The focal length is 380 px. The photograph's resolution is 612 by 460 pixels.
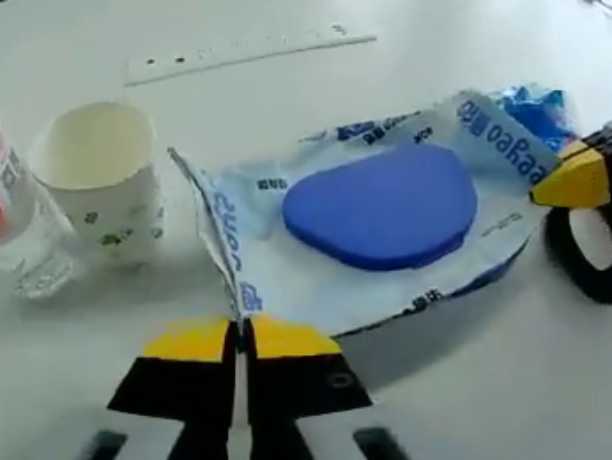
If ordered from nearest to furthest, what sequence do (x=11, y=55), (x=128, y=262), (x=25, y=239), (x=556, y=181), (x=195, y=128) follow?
1. (x=25, y=239)
2. (x=556, y=181)
3. (x=128, y=262)
4. (x=195, y=128)
5. (x=11, y=55)

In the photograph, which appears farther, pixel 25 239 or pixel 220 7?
pixel 220 7

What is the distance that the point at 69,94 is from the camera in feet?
1.026

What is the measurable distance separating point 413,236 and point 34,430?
0.728 feet

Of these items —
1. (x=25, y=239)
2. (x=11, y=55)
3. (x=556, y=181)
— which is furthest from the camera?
(x=11, y=55)

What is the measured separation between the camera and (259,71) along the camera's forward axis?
0.344 metres

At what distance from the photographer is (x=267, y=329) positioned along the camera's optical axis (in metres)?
0.106

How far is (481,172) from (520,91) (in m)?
0.209

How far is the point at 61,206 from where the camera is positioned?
15.5 cm

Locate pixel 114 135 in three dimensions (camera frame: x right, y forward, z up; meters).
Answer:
(-0.100, 0.173, 0.047)

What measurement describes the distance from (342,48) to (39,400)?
0.421m

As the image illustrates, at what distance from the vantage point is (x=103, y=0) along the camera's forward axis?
19.01 inches

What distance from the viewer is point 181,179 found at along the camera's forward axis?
0.836ft

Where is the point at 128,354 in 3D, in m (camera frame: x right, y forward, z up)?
(-0.092, 0.179, -0.072)

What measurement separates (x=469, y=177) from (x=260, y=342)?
16.1 cm

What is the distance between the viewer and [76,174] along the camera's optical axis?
0.165 m

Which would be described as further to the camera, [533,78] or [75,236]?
[533,78]

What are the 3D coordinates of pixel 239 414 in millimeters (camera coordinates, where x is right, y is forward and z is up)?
(-28, 168, -93)

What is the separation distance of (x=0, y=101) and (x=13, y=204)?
0.298 m

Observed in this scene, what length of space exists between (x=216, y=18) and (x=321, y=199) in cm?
37.0

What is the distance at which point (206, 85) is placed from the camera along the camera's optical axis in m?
0.326

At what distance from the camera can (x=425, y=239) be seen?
172 mm

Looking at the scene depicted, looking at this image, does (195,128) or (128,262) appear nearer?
(128,262)
